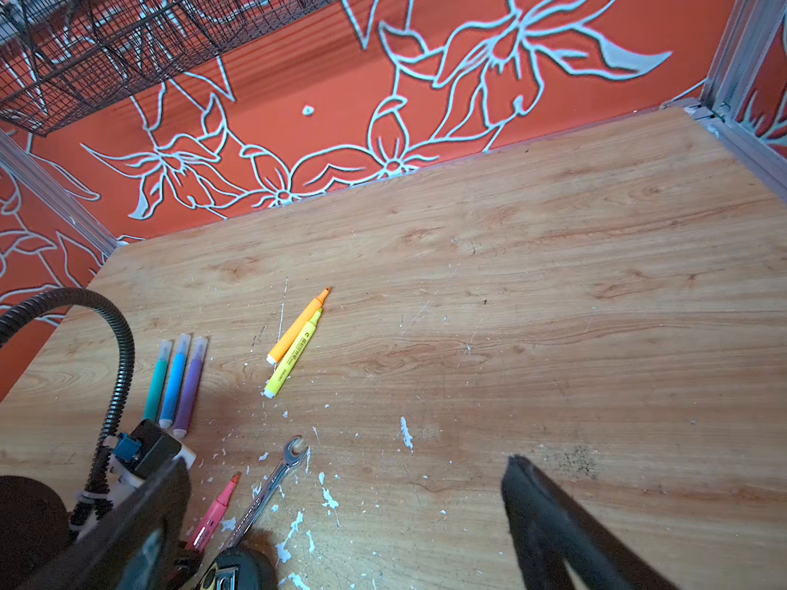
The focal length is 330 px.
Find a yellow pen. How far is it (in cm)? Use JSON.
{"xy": [284, 369], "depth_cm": 39.9}
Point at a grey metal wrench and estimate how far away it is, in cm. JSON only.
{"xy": [293, 457], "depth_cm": 33.7}
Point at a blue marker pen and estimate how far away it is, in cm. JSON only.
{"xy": [172, 392], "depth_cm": 44.2}
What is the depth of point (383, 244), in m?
0.490
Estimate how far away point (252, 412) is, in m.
0.391
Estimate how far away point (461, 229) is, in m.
0.452
